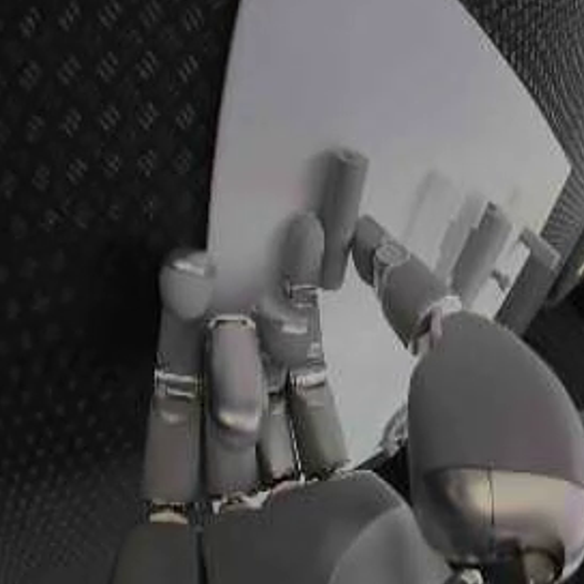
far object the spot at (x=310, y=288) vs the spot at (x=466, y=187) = spot at (x=466, y=187)
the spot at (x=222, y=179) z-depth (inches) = 4
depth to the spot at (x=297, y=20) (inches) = 3
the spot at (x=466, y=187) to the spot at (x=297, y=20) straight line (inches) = 5
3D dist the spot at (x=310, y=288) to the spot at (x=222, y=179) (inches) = 2
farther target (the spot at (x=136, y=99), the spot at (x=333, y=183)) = spot at (x=333, y=183)
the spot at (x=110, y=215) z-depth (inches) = 4
